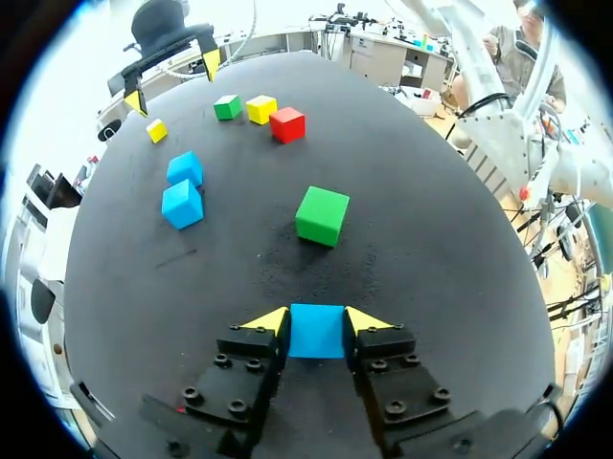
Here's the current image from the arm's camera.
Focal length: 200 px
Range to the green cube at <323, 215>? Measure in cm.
13.6 cm

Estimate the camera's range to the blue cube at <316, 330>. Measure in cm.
10.1 cm

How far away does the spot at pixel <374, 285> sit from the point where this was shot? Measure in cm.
14.2 cm

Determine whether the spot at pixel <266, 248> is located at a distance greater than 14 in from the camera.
no

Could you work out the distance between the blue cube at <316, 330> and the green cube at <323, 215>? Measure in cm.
7.4 cm

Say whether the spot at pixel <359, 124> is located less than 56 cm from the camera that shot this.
yes

